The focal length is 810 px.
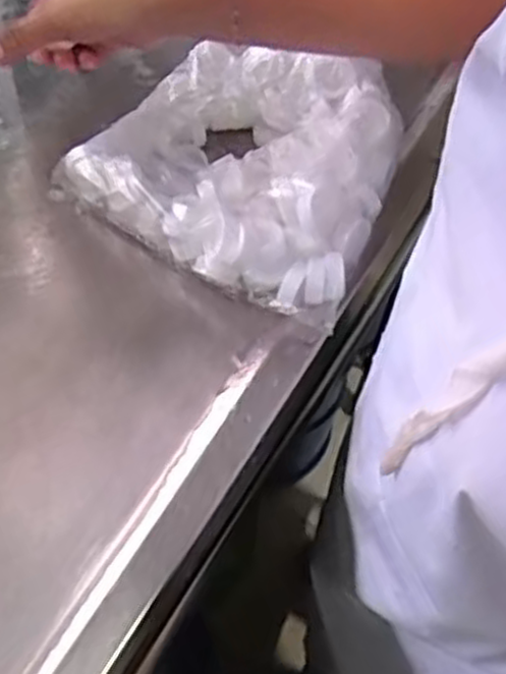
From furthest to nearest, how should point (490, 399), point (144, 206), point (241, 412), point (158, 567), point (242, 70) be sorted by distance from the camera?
point (242, 70) → point (144, 206) → point (241, 412) → point (158, 567) → point (490, 399)

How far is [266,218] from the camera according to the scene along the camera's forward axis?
0.540 meters

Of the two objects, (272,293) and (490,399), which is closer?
(490,399)

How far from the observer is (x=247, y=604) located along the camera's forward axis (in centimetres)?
130.8

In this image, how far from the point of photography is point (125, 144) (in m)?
0.596

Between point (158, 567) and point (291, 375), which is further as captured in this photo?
point (291, 375)

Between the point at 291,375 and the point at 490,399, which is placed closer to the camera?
the point at 490,399

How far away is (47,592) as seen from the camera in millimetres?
451

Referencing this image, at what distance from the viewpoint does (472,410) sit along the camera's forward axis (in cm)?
31.8

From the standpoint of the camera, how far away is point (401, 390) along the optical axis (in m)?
0.400

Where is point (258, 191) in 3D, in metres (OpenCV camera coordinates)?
(0.003, -0.097, 0.562)

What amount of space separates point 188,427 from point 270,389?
5.7 centimetres

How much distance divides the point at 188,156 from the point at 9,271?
0.164m

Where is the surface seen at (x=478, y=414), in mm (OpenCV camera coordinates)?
(85, 30, 314)

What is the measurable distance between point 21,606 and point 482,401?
0.942 feet

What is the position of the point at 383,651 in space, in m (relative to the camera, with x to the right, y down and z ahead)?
(0.095, 0.228, 0.581)

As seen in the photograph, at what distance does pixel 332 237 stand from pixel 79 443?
21.8cm

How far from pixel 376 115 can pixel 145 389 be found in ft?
0.826

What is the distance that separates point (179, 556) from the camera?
46.2 cm

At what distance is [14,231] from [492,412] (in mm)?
395

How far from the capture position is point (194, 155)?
634 mm

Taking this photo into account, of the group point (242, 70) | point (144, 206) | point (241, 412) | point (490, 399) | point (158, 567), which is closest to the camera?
point (490, 399)

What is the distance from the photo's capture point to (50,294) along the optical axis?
56.3 centimetres
